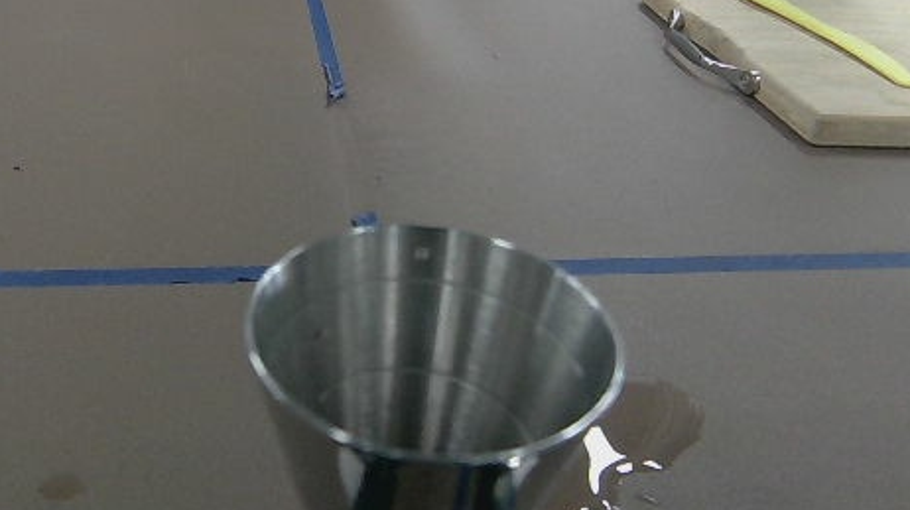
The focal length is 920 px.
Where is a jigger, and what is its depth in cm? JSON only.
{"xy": [428, 379], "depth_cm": 14.9}
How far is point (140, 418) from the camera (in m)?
0.263
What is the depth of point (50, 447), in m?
0.252
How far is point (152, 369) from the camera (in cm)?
28.3
